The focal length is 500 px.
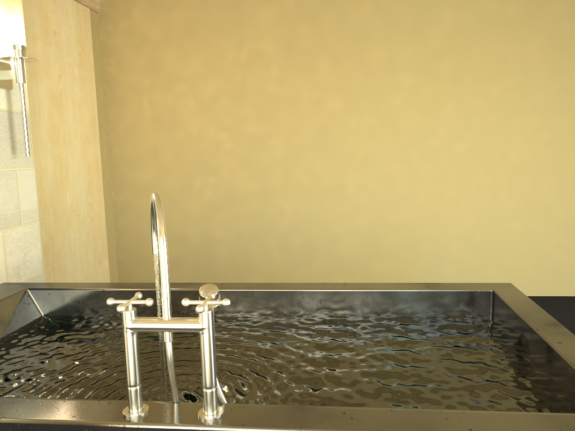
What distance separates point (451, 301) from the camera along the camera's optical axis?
1.88m

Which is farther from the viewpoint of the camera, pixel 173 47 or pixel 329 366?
pixel 173 47

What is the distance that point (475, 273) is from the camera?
4.22 metres

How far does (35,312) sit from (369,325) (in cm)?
136

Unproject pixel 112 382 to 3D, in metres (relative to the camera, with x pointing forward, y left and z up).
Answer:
(1.46, 0.51, -0.51)

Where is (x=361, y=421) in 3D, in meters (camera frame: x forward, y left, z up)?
(1.00, -0.15, -0.43)

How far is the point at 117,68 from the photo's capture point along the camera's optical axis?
4355 mm

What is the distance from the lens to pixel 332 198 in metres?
4.28

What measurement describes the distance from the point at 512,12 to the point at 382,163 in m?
1.55

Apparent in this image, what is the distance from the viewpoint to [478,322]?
1.84 meters

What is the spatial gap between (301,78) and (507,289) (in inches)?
111

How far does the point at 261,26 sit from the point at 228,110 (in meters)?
0.75

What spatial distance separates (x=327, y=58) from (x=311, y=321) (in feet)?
9.20

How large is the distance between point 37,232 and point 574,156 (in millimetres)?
3963

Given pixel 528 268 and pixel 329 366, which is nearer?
pixel 329 366

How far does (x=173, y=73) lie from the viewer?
4.31 metres

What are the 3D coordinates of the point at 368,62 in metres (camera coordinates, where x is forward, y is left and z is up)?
(4.11, -0.67, 1.20)

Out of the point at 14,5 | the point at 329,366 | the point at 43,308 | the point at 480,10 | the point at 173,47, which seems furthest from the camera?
the point at 173,47

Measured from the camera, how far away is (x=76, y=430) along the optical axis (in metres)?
1.03

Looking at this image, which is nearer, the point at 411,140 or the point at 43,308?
the point at 43,308

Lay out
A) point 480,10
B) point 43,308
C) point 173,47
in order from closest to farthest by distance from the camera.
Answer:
point 43,308
point 480,10
point 173,47

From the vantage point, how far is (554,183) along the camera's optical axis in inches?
160

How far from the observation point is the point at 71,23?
3846 millimetres
